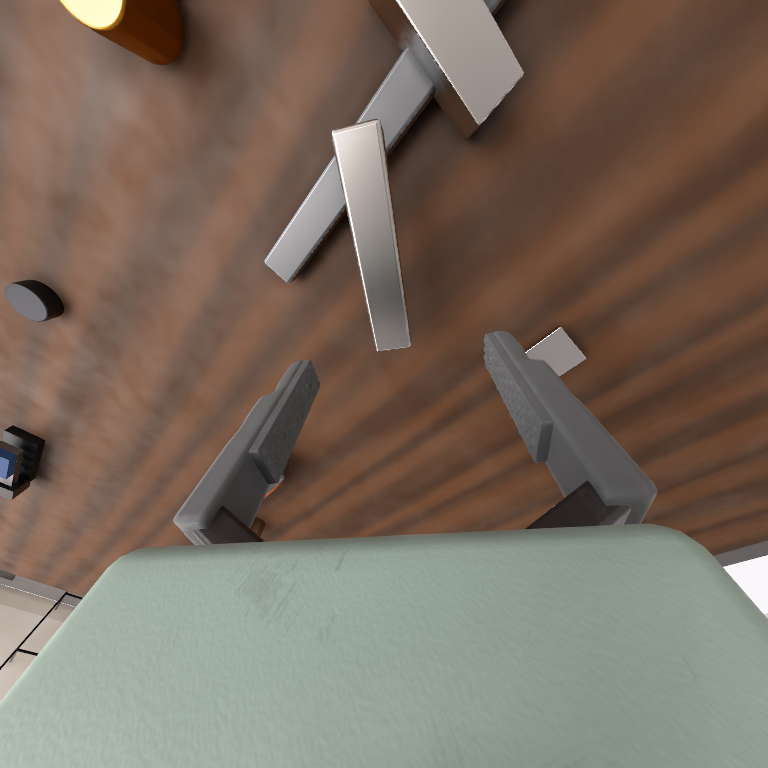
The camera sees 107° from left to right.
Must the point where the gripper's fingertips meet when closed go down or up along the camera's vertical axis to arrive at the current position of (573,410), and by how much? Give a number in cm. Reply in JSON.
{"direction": "down", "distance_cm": 1.8}

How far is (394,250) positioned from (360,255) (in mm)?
16

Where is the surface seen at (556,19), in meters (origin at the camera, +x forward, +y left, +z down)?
(0.125, -0.077, -0.162)

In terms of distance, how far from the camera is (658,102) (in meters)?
0.137

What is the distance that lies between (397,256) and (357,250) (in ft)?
0.061

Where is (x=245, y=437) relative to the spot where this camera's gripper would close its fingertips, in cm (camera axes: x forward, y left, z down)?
(-4.3, 5.1, 2.8)

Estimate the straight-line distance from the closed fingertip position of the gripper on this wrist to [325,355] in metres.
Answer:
0.105

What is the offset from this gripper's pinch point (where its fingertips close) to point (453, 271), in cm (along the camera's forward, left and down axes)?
(5.0, -4.0, -6.3)

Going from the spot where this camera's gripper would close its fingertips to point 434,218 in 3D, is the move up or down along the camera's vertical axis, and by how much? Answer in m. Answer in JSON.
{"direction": "up", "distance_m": 0.089}

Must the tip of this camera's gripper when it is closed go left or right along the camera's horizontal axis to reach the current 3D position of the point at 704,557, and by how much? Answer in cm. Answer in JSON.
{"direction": "right", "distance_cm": 3.0}

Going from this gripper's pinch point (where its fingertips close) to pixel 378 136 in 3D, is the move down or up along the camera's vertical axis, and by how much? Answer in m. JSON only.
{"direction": "up", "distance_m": 0.084}

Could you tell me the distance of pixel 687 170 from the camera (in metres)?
0.149

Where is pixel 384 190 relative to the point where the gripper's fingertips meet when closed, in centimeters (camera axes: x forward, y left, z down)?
(-1.8, 0.6, -7.0)

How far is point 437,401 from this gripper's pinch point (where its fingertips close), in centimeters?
11.7

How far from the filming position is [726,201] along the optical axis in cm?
15.5

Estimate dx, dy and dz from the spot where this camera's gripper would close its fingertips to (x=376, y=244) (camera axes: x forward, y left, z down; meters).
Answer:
(-0.006, 0.009, -0.053)

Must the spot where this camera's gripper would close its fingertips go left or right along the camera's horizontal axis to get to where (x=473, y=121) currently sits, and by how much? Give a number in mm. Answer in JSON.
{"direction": "right", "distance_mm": 32}

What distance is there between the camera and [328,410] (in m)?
0.254

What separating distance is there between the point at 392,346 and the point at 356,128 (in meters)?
0.092

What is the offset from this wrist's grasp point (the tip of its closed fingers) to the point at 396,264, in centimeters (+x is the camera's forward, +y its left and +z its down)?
(-0.2, 0.0, -4.5)
